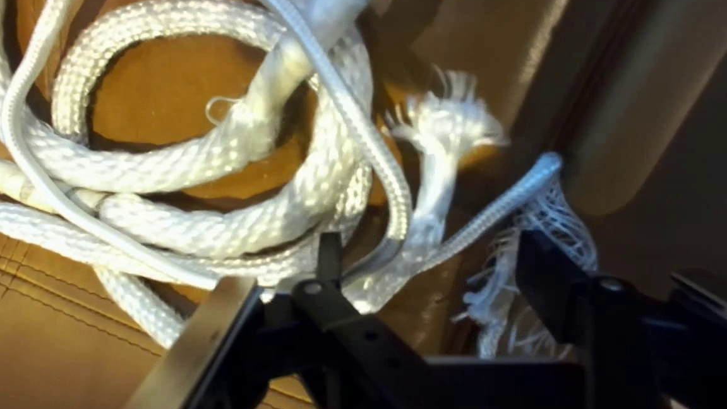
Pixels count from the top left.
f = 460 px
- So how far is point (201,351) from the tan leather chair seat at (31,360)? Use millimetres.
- I get 152 mm.
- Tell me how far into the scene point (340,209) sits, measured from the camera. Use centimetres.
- About 17.4 cm from the camera.
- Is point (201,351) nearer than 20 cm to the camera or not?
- yes
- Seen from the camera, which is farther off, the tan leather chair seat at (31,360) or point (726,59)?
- The tan leather chair seat at (31,360) is more distant.
